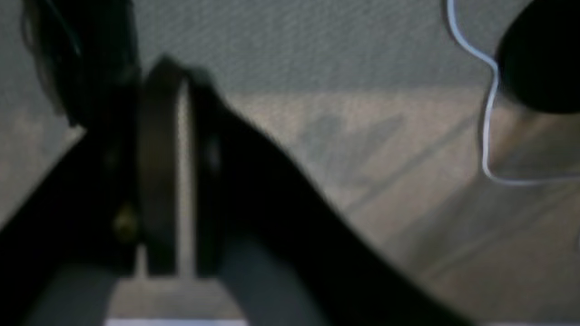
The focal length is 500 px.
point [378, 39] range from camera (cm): 66.8
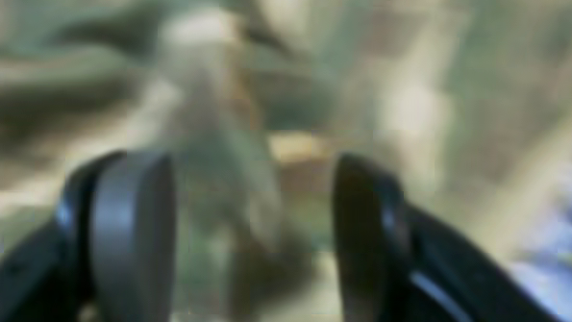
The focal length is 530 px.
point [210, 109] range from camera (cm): 18.1
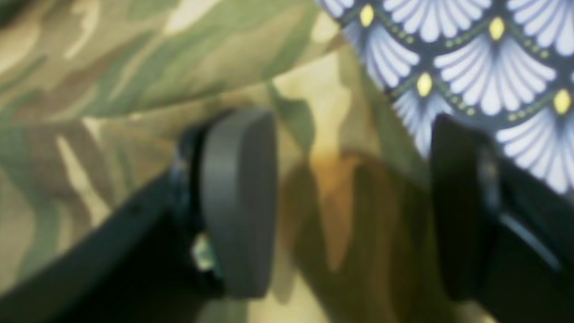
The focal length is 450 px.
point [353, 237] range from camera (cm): 13.9
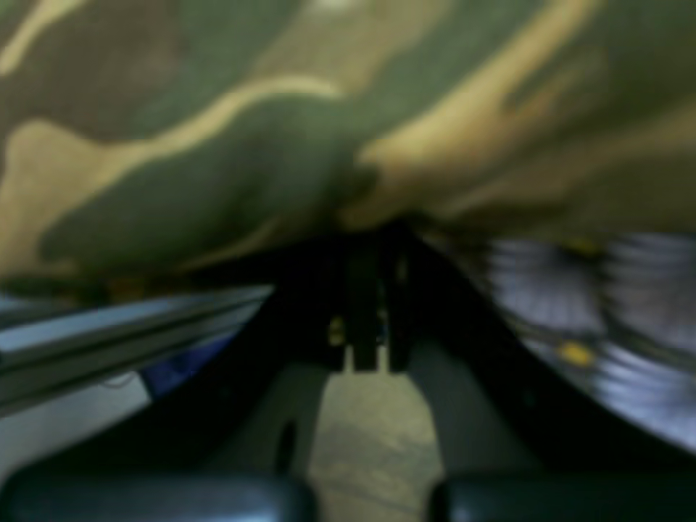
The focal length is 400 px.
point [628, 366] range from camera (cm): 9.1
